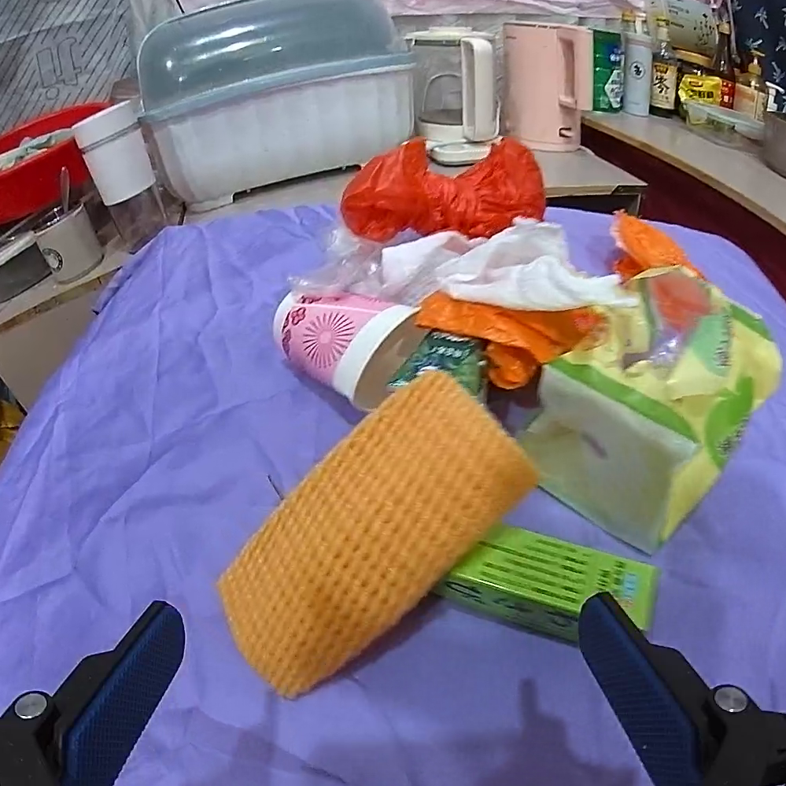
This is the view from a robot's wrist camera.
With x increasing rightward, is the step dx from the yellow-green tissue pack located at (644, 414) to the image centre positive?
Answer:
No
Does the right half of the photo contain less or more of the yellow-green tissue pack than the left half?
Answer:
More
